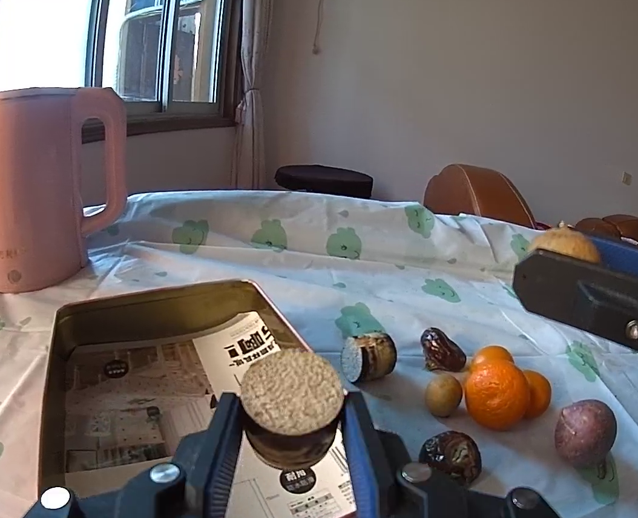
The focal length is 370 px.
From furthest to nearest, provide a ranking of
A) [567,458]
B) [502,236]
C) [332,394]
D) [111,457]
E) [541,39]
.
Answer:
1. [541,39]
2. [502,236]
3. [567,458]
4. [111,457]
5. [332,394]

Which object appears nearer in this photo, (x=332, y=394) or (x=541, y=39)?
(x=332, y=394)

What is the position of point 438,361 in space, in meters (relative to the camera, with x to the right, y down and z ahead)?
(0.091, 0.075, 0.261)

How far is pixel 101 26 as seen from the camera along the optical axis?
3.514 ft

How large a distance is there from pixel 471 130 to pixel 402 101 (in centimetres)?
50.9

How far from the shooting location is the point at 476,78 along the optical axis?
2.181m

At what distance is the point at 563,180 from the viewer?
2.250 meters

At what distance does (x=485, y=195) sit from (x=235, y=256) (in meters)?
1.287

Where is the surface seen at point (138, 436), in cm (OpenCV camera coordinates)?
(-10.2, 9.8, 17.3)

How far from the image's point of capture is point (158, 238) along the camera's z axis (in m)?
0.416

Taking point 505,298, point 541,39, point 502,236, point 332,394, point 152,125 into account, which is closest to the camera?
point 332,394

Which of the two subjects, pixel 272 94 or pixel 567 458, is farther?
pixel 272 94

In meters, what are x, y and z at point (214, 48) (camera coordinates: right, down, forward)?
(-0.619, -1.354, 2.007)

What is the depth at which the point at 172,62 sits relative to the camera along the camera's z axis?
159.0 cm

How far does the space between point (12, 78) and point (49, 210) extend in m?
1.030

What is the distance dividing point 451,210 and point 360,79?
1.277 m

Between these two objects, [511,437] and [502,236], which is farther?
[502,236]

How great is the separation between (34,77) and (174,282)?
1.198 m

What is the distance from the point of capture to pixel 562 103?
2.070 m

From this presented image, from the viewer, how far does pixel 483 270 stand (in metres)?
0.485

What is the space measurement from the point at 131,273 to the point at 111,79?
1411 mm

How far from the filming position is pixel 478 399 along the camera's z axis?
210 mm

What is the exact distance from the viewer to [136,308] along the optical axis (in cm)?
24.5
